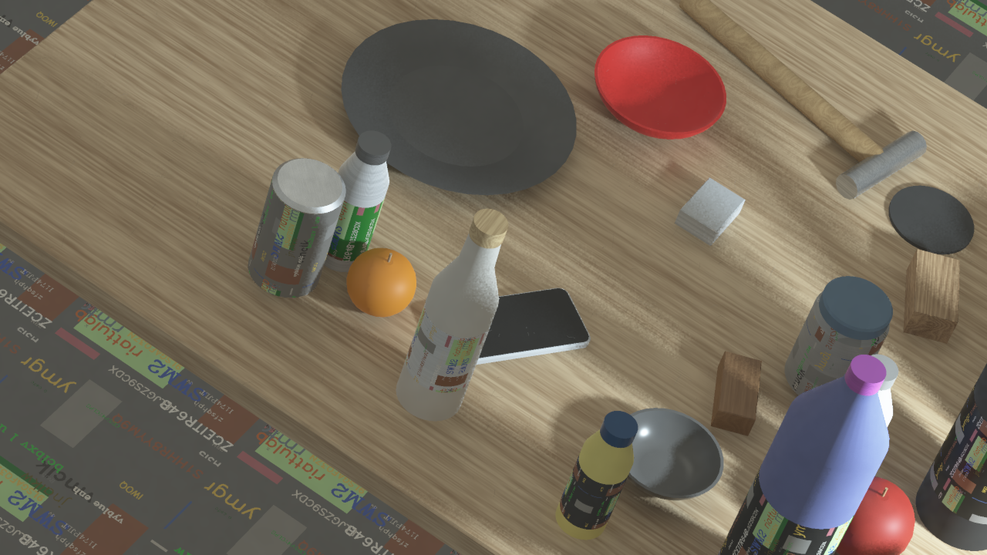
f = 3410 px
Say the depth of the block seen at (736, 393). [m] Approximately 3.08m.
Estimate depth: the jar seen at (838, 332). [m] Roughly 3.06m from the viewpoint.
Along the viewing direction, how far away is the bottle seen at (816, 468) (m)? The depth is 2.77m.
